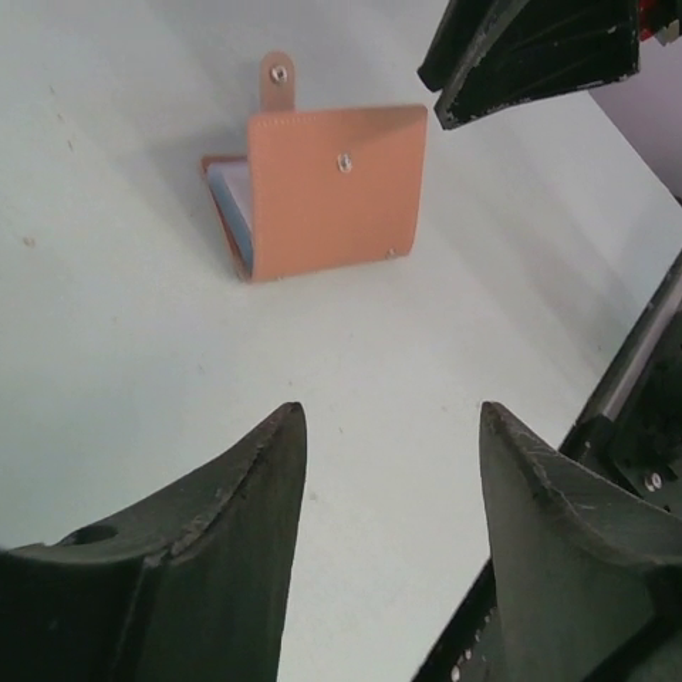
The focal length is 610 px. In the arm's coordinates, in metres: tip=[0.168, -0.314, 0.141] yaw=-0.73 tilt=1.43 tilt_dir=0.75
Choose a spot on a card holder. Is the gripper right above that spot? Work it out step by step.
Card holder: pixel (334, 159)
Going straight down, the gripper lands at: (223, 528)
Error right in the picture ≈ 0.012 m
Error up in the picture ≈ 0.162 m
Picture right, in the arm's axes = (cos(yaw), sin(yaw)) = (cos(-0.73), sin(-0.73)) = (0.745, -0.667)
Picture up, in the arm's axes = (-sin(yaw), cos(yaw)) = (0.667, 0.745)
Move = error right · picture right + error up · picture up = 0.012 · (0.745, -0.667) + 0.162 · (0.667, 0.745) = (0.117, 0.113) m
New position = tip + move = (0.168, -0.314) + (0.117, 0.113) = (0.285, -0.201) m
Length of the move = √(0.117² + 0.113²) = 0.163 m
Lined up (within 0.02 m)? 0.163 ≥ 0.02, so no
